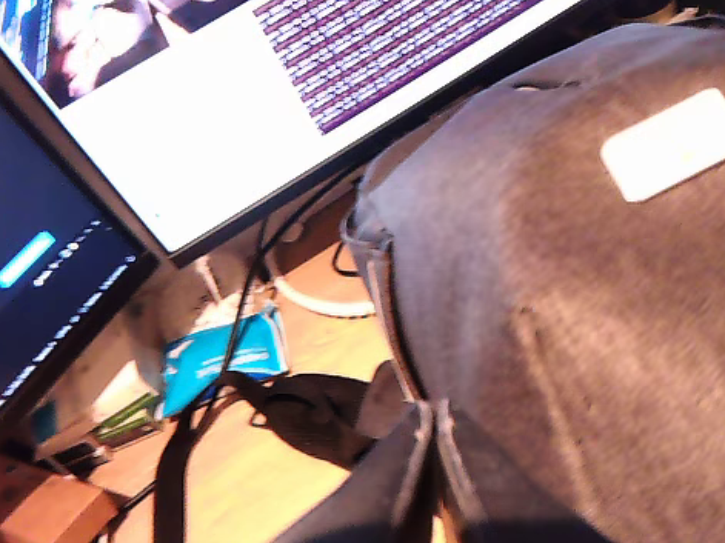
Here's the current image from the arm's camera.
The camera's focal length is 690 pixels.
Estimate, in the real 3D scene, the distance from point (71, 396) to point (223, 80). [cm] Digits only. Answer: 30
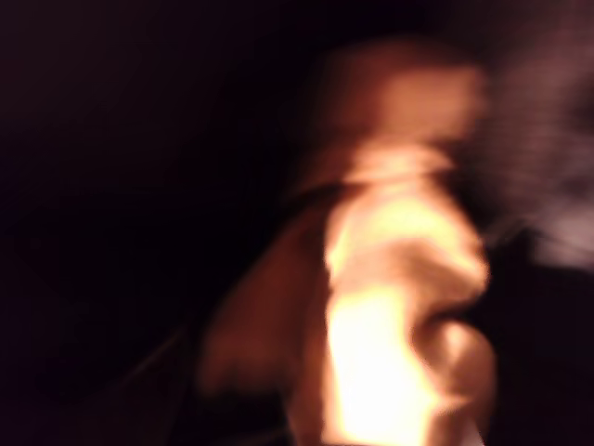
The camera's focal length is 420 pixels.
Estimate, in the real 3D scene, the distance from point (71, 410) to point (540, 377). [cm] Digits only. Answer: 9
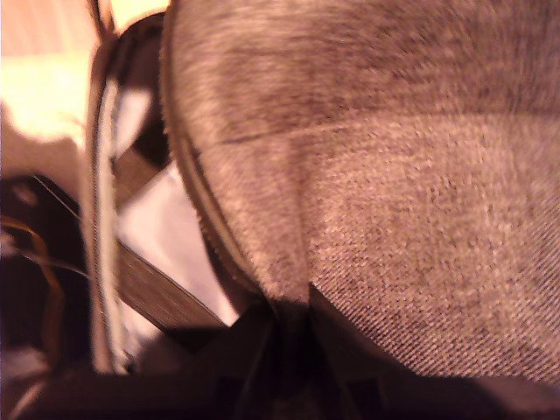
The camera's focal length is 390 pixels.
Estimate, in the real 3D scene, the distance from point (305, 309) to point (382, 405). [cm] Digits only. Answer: 6
